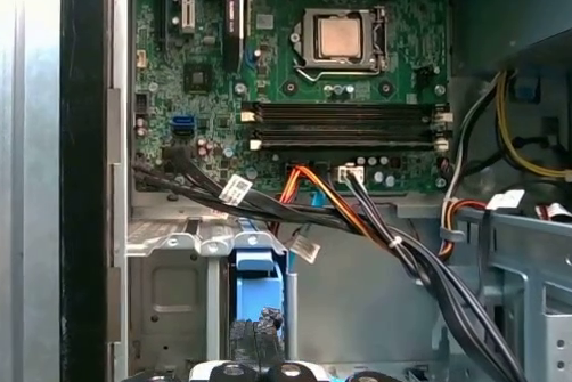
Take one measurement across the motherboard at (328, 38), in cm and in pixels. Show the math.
Physical span ≈ 24.4 cm
Endpoints: (136, 38), (447, 38)
Apparent span = 447 − 136 = 311 px
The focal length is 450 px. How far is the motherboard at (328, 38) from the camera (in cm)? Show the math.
Depth = focal length × physical span ÷ apparent span = 450 × 24.4 ÷ 311 = 35.3 cm
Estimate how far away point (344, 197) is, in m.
0.339
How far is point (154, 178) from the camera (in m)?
0.299
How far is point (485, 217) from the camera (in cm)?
29.1
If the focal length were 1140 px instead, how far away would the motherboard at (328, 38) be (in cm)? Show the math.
Depth = focal length × physical span ÷ apparent span = 1140 × 24.4 ÷ 311 = 89.4 cm
